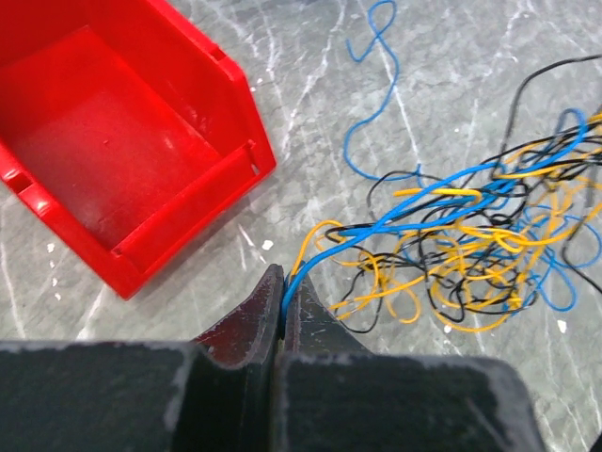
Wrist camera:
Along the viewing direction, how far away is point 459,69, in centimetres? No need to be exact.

38 cm

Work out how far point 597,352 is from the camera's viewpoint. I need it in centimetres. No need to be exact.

32 cm

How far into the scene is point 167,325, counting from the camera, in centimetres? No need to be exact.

24 cm

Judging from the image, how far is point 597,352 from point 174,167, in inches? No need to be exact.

14 in

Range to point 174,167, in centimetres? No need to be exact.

27 cm

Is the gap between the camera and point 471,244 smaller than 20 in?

Yep

